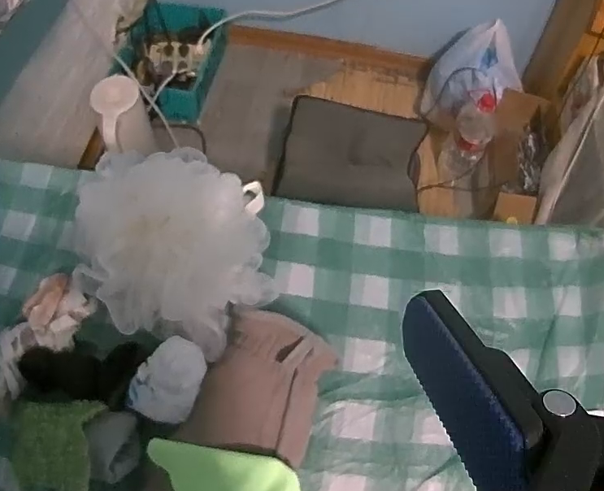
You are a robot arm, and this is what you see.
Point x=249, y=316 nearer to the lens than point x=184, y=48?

yes

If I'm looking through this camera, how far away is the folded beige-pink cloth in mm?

357 mm

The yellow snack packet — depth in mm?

no yellow snack packet in view

